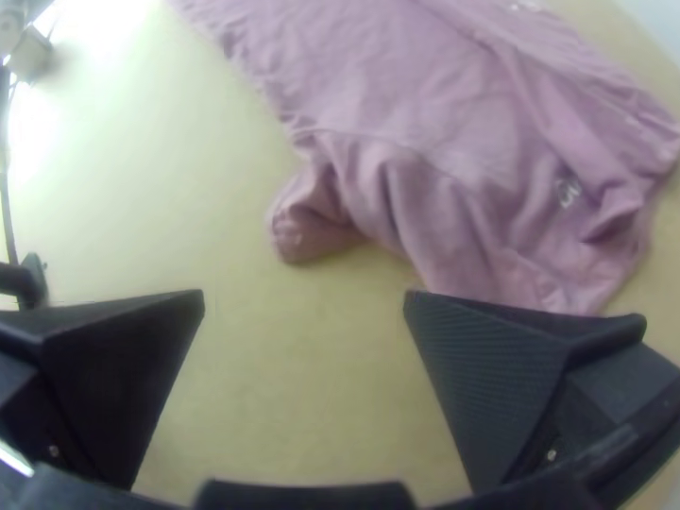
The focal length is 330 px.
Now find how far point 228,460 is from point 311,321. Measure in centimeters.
10.5 cm
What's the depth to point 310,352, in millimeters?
171 mm
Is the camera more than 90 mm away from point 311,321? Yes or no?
yes
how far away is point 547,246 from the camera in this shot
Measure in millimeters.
170 mm
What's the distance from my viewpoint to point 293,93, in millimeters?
199 mm
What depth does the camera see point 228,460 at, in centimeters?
16.1 cm
